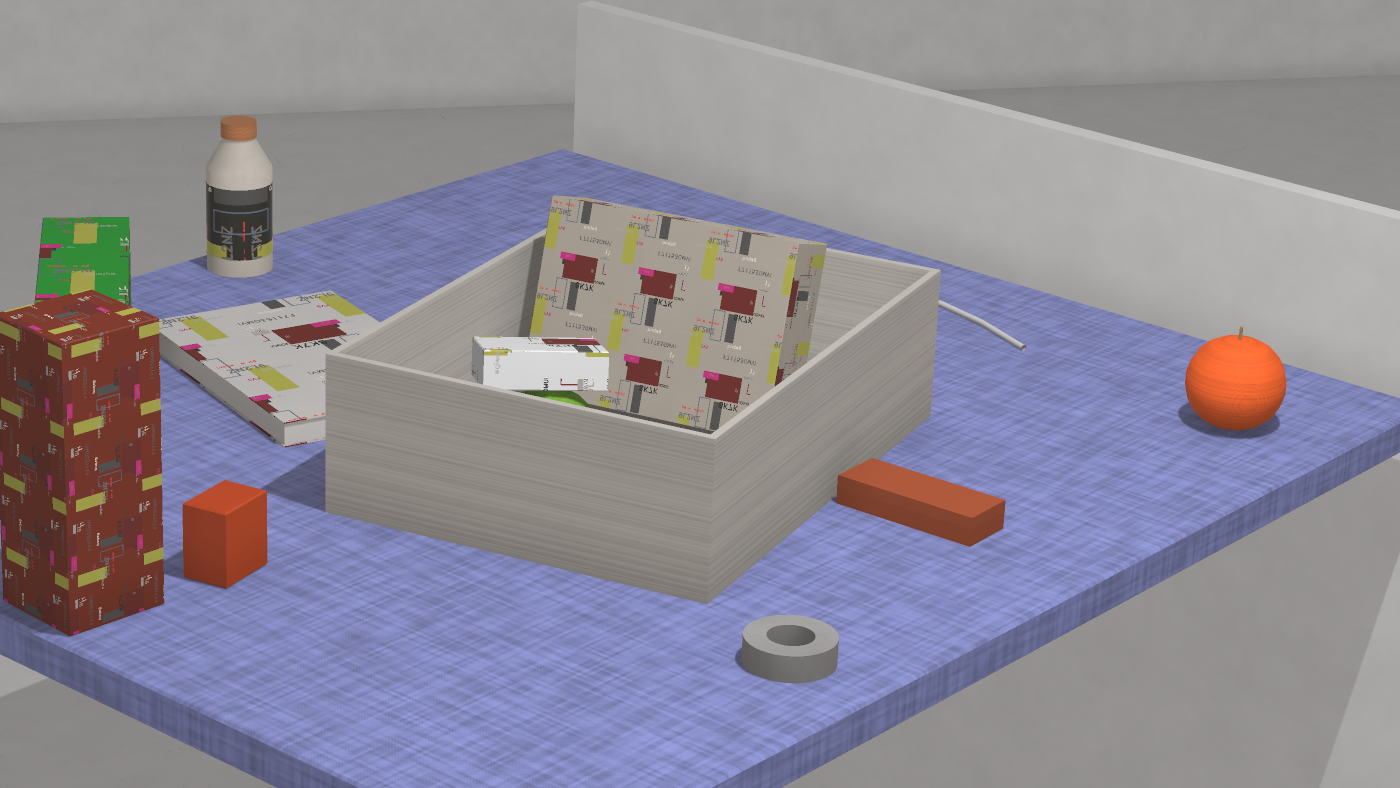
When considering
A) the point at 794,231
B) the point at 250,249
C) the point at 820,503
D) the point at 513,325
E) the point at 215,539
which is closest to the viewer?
the point at 215,539

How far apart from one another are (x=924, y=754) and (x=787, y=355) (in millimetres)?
764

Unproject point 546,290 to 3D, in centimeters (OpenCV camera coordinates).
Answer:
(-11.7, -7.9, 253.6)

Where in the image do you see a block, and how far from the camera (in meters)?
(921, 502), 2.369 meters

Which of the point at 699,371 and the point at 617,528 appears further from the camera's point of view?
the point at 699,371

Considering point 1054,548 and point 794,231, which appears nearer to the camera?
point 1054,548

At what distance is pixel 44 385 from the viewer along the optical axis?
6.918ft

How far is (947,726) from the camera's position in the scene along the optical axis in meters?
3.10

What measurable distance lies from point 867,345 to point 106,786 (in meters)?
1.24

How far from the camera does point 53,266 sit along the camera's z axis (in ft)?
8.49

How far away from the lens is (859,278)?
2.57m

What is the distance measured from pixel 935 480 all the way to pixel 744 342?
182mm

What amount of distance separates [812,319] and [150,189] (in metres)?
2.79

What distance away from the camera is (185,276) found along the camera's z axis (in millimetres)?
2812

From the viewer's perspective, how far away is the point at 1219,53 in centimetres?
594.2

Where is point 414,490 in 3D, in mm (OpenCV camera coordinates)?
(-199, 67, 2323)

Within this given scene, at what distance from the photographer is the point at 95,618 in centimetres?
216.9

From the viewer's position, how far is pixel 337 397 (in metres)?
2.33
